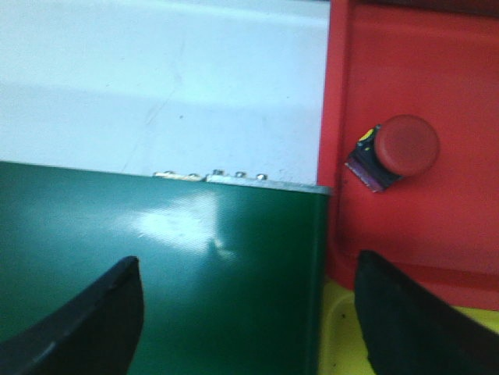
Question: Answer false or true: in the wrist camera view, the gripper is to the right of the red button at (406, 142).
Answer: False.

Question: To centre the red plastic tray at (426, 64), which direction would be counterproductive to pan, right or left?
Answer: Left.

